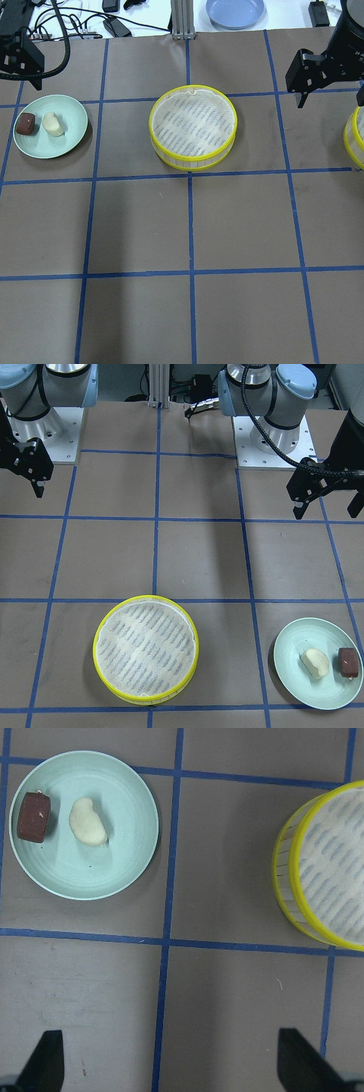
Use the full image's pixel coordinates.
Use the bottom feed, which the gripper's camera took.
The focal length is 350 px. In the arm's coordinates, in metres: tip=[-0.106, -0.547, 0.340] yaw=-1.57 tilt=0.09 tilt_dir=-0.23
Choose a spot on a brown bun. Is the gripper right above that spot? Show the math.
Brown bun: pixel (35, 817)
Where the gripper would land: (145, 948)
Offset right in the image ≈ -0.141 m
Offset up in the image ≈ 0.175 m
Image right, in the arm's axes = (cos(yaw), sin(yaw)) = (cos(-1.57), sin(-1.57)) = (0.001, -1.000)
Image up, in the arm's axes = (-sin(yaw), cos(yaw)) = (1.000, 0.001)
Move = offset right × image right + offset up × image up = -0.141 × (0.001, -1.000) + 0.175 × (1.000, 0.001) = (0.175, 0.141) m
Target = tip + move = (-0.106, -0.547) + (0.175, 0.141) = (0.069, -0.406) m
Distance to move = √(0.175² + 0.141²) = 0.225 m
Lined up (within 0.02 m)? 0.225 ≥ 0.02, so no
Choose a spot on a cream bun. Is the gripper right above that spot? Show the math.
Cream bun: pixel (88, 822)
Where the gripper would land: (145, 948)
Offset right in the image ≈ -0.073 m
Offset up in the image ≈ 0.168 m
Image right, in the arm's axes = (cos(yaw), sin(yaw)) = (cos(-1.57), sin(-1.57)) = (0.001, -1.000)
Image up, in the arm's axes = (-sin(yaw), cos(yaw)) = (1.000, 0.001)
Move = offset right × image right + offset up × image up = -0.073 × (0.001, -1.000) + 0.168 × (1.000, 0.001) = (0.168, 0.073) m
Target = tip + move = (-0.106, -0.547) + (0.168, 0.073) = (0.062, -0.474) m
Distance to move = √(0.168² + 0.073²) = 0.183 m
Lined up (within 0.02 m)? 0.183 ≥ 0.02, so no
